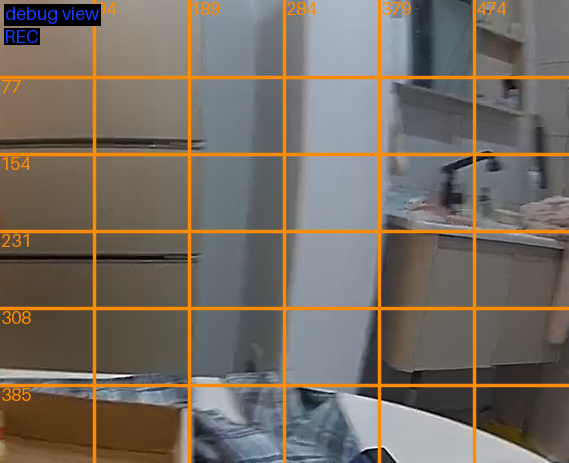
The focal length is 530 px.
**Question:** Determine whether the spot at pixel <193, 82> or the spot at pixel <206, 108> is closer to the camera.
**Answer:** Should be the spot at pixel <193, 82>.

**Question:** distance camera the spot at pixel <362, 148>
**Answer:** Looks like 51.1 inches.

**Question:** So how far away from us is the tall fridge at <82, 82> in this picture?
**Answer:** Roughly 39.4 inches.

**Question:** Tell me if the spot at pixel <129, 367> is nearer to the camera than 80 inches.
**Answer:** Yes.

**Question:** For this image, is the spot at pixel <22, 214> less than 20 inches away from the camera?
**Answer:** No.

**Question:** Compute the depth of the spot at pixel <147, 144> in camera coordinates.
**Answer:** Approximately 41.8 inches.

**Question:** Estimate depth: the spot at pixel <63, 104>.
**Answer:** About 39.1 inches from the camera.

